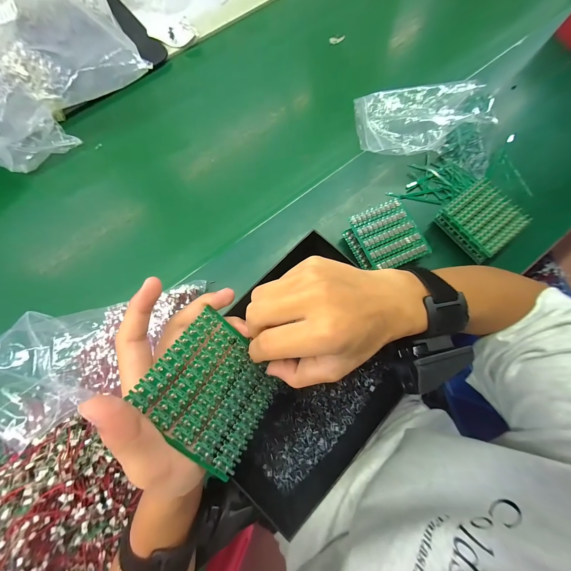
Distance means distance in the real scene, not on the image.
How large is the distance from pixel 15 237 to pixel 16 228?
1.7 cm

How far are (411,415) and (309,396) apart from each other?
0.306 metres

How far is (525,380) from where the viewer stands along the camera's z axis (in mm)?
215

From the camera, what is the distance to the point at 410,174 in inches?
15.44

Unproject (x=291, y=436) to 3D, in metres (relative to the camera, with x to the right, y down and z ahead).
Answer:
(0.007, 0.161, 0.259)

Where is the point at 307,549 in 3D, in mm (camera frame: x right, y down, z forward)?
(35, 427, 393)

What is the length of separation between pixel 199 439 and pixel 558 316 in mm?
326

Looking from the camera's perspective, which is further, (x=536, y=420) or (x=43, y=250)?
(x=43, y=250)

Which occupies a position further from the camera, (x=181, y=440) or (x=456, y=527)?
(x=456, y=527)

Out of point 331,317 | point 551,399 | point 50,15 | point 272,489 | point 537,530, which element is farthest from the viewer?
point 50,15

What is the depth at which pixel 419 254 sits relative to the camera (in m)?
0.319

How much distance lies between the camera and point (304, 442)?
0.260m

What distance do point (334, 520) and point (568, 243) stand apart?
1.918 m

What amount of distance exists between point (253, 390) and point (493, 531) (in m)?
0.205

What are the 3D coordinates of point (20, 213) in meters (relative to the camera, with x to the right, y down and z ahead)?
(-0.492, -0.134, 0.452)

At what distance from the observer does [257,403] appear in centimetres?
19.0

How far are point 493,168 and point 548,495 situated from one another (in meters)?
0.443

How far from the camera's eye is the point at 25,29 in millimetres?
417

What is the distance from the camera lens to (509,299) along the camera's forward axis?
24.8 cm

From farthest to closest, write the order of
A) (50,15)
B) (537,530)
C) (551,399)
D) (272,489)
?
(50,15)
(272,489)
(551,399)
(537,530)

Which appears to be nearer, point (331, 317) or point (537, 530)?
point (331, 317)

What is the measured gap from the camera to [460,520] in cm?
20.4

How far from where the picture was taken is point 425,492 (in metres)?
0.260
